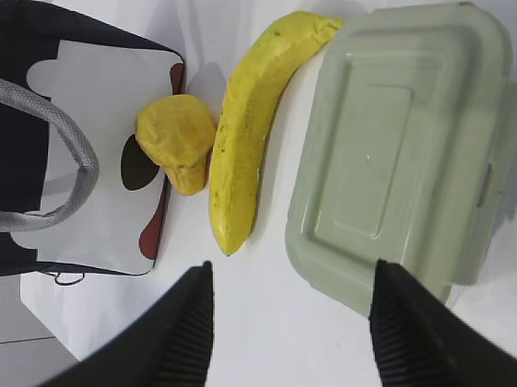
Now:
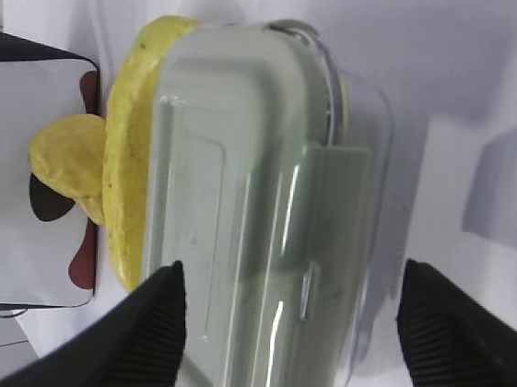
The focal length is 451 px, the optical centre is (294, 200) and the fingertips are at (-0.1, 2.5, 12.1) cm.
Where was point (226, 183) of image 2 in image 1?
[413, 114]
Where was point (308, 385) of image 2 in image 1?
[471, 259]
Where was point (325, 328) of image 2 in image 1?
[487, 218]
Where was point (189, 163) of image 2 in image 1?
[365, 107]
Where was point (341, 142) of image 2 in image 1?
out of view
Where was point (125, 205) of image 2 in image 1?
[235, 168]
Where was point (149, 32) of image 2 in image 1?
[285, 22]
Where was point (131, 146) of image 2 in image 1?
[247, 117]
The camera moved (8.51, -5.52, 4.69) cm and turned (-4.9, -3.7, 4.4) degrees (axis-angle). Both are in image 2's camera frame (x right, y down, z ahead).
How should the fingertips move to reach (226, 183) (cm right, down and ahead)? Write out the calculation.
In image 1: (413, 114)
Lens distortion: small
Corrected for the turn = (413, 114) rotated by (4.9, 3.7, -4.4) degrees = (439, 61)
Shift in x = 439 - 226 = 213 px
Pixels from centre = 439 - 294 = 145 px
Depth = (focal length * move right - pixels from centre * move ahead) / shift = (451 * 8.51 - 145 * 4.69) / 213 = (3838.01 - 680.05) / 213 = 3157.96 / 213 = 14.8 cm
Right of the camera = (x - centre x) * depth / focal length = (226 - 294) * 14.8 / 451 = -2.2 cm
Down from the camera = (y - centre y) * depth / focal length = (183 - 200) * 14.8 / 451 = -0.6 cm
From the fingertips = (right, down, depth) - fingertips = (-2.2, -0.6, 14.8) - (-0.1, 2.5, 12.1) = (-2.1, -3.1, 2.7) cm
Between the fingers? no
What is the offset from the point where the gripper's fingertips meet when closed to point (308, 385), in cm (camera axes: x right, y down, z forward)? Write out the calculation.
In image 1: (471, 259)
Lens distortion: small
Corrected for the turn = (471, 259) rotated by (4.9, 3.7, -4.4) degrees = (507, 206)
Shift in x = 507 - 308 = 199 px
Pixels from centre = 507 - 294 = 213 px
Depth = (focal length * move right - pixels from centre * move ahead) / shift = (451 * 8.51 - 213 * 4.69) / 199 = (3838.01 - 998.97) / 199 = 2839.04 / 199 = 14.3 cm
Right of the camera = (x - centre x) * depth / focal length = (308 - 294) * 14.3 / 451 = 0.4 cm
Down from the camera = (y - centre y) * depth / focal length = (385 - 200) * 14.3 / 451 = 5.9 cm
From the fingertips = (right, down, depth) - fingertips = (0.4, 5.9, 14.3) - (-0.1, 2.5, 12.1) = (0.5, 3.4, 2.2) cm
Between the fingers? no
